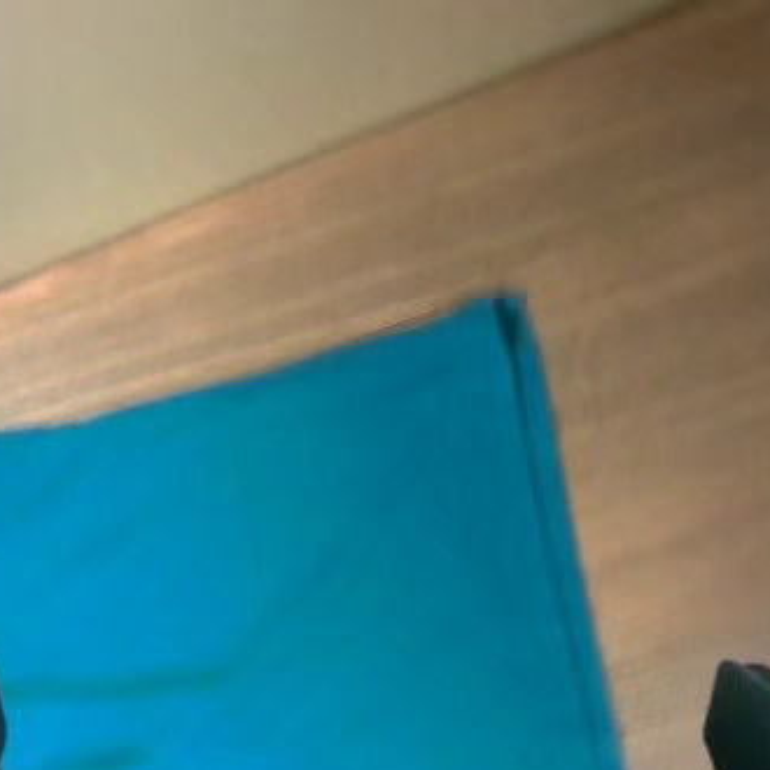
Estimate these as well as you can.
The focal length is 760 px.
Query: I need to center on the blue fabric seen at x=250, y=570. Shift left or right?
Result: left
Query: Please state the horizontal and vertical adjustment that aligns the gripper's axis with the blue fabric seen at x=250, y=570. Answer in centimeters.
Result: 7.6 centimeters left / 20.9 centimeters down
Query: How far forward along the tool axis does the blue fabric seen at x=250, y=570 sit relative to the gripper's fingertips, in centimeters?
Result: 31.4 centimeters
